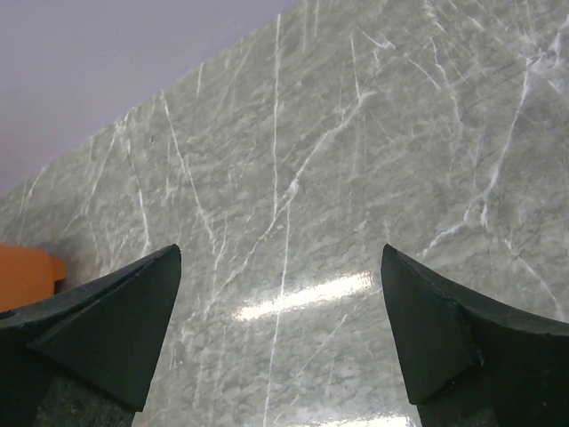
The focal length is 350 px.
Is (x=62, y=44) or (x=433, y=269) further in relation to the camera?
(x=62, y=44)

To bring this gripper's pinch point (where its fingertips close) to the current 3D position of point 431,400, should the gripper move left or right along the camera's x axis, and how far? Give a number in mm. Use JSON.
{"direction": "right", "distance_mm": 44}

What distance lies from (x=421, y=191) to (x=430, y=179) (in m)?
0.02

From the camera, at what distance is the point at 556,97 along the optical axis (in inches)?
13.08

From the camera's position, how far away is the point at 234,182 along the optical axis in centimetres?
49.2

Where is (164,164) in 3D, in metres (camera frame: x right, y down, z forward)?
(-0.205, -0.077, 0.566)

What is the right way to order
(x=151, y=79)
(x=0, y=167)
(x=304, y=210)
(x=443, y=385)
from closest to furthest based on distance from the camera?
(x=443, y=385) < (x=304, y=210) < (x=151, y=79) < (x=0, y=167)

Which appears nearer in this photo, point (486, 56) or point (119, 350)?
point (119, 350)

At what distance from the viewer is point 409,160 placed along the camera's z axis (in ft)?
1.26

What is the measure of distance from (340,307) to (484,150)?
22.2cm

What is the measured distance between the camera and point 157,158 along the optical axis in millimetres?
577

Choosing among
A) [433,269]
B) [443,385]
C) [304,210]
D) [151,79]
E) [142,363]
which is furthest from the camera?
[151,79]

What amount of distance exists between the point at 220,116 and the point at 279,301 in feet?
0.95

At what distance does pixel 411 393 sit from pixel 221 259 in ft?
1.26

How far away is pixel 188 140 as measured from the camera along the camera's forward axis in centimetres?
55.1

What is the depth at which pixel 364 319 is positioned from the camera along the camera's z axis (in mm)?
372

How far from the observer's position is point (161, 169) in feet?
1.86

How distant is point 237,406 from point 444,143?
38.7 cm

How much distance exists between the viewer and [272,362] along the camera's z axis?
41.1 centimetres

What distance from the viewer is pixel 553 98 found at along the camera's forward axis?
1.093 feet

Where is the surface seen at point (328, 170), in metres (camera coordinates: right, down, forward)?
(0.045, -0.050, 0.428)

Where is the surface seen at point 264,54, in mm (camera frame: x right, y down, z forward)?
(-40, -232, 515)

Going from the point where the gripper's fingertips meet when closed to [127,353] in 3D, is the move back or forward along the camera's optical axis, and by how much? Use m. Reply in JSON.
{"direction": "back", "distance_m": 0.047}

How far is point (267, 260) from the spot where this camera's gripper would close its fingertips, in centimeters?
29.7

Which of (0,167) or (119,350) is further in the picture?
(0,167)

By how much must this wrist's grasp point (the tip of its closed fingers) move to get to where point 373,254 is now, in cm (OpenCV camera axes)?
(9.5, 2.9, 23.2)

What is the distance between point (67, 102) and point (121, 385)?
0.65 metres
